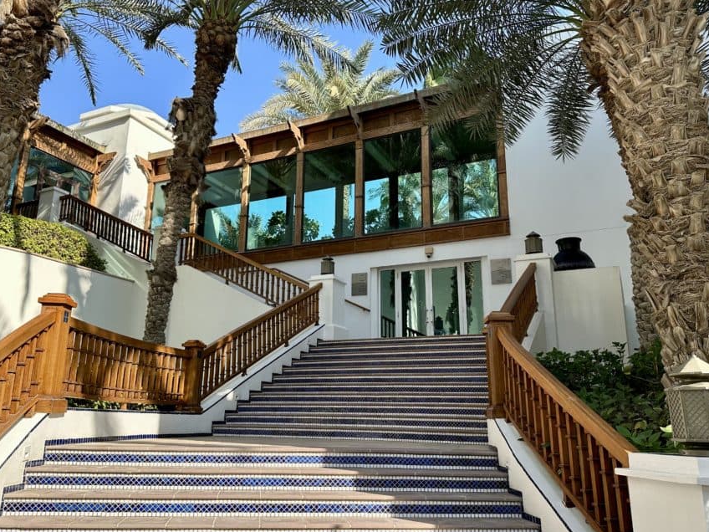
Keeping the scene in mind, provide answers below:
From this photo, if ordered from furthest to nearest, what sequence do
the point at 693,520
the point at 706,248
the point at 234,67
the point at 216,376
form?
1. the point at 234,67
2. the point at 216,376
3. the point at 706,248
4. the point at 693,520

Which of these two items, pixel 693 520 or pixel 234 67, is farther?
pixel 234 67

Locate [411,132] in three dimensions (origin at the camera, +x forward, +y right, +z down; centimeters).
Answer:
(1559, 157, -368)

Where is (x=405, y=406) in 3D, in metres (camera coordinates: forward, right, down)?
(8.14, 0.73, 2.00)

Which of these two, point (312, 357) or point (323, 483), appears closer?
point (323, 483)

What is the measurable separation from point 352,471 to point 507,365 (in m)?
1.89

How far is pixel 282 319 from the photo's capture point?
1077 cm

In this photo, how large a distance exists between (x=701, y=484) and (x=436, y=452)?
3305mm

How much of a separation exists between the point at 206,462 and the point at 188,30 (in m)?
11.3

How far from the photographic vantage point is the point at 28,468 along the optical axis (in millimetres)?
5048

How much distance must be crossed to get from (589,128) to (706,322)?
10.4 metres

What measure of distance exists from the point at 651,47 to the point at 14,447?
629 cm

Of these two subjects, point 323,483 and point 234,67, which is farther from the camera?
point 234,67

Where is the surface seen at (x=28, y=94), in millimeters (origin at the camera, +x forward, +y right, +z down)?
(6937, -4114, -2159)

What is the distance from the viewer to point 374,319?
14.4m

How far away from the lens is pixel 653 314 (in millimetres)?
4530

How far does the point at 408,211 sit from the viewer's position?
1526cm

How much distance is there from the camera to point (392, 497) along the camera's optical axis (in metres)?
4.89

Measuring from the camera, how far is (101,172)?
60.5ft

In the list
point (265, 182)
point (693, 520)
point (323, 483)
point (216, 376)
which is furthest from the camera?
point (265, 182)

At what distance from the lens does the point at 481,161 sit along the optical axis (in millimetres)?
14728

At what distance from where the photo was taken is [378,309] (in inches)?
576

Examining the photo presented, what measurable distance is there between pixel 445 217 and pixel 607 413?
9773 millimetres
